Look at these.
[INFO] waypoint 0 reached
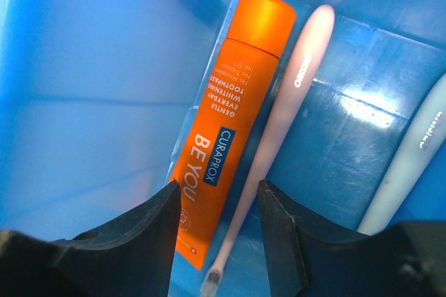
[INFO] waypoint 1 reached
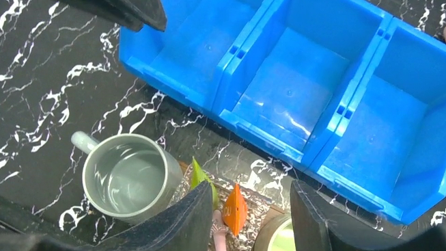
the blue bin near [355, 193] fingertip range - 11 inches
